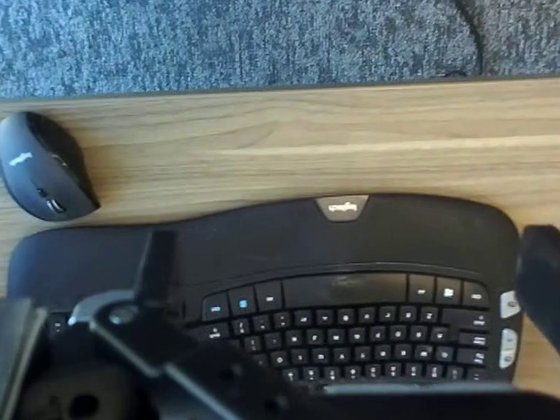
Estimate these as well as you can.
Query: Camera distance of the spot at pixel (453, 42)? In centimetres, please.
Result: roughly 125.4 cm
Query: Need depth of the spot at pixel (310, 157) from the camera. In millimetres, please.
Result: roughly 547 mm
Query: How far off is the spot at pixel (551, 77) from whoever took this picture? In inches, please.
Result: roughly 21.5 in
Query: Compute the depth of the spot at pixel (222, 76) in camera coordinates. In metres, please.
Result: roughly 1.250 m
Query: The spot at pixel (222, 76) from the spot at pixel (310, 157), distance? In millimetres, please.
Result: roughly 752 mm
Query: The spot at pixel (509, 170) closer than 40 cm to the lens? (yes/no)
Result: no
